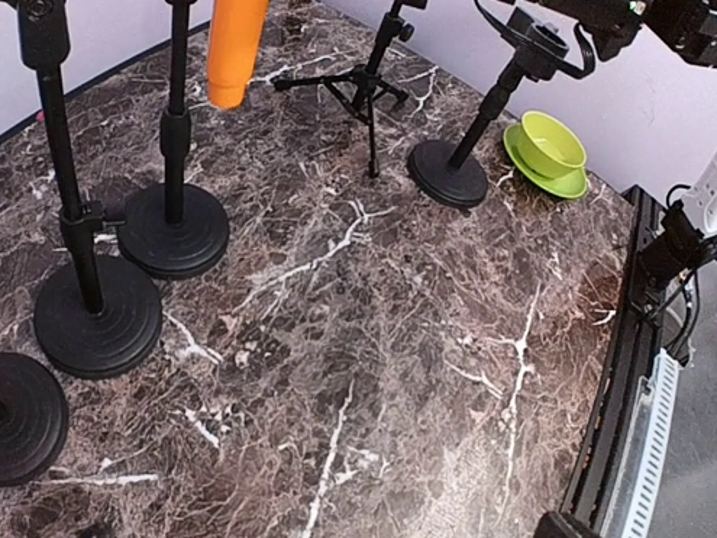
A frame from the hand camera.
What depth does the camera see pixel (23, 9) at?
Around 14.5cm
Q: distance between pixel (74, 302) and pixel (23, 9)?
Around 27.6cm
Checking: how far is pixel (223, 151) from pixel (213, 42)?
Around 26.4cm
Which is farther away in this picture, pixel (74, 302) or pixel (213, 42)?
Pixel (74, 302)
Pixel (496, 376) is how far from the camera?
Around 47.8cm
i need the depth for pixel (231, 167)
Around 52.2cm
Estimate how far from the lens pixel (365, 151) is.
Around 60.1cm
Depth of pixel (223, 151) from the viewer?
Around 53.1cm
